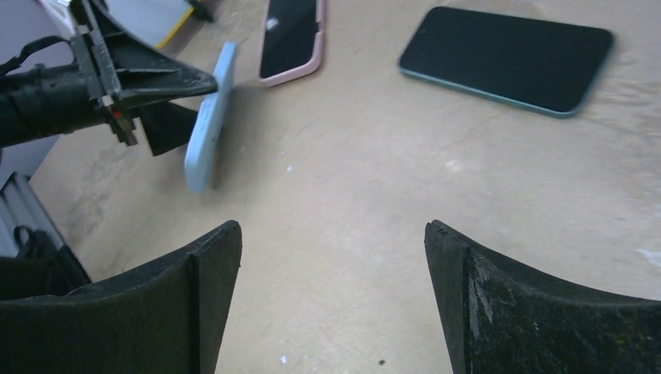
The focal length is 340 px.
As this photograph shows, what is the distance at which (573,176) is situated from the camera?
0.715 ft

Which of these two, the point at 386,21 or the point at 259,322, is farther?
the point at 386,21

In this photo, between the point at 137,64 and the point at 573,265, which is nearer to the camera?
the point at 573,265

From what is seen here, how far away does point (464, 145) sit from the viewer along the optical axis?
10.13 inches

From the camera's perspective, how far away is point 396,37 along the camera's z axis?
32.1cm

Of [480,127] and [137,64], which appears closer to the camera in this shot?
[480,127]

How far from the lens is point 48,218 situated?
1.613 feet

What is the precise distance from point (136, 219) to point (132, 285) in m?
0.38

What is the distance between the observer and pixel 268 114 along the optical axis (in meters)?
0.36

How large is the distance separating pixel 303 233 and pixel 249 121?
15.3 centimetres

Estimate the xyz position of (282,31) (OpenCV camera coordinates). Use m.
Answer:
(-0.061, -0.181, 0.378)

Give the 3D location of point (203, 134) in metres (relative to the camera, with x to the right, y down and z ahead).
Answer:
(-0.116, -0.050, 0.292)

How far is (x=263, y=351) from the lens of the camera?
0.27 m

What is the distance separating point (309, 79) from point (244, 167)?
0.377 feet

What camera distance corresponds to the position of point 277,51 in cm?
37.0

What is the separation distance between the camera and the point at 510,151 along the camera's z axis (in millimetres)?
241

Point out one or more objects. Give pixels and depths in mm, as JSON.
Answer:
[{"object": "blue case", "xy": [208, 128], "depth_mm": 298}]

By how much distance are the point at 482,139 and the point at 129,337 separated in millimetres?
249
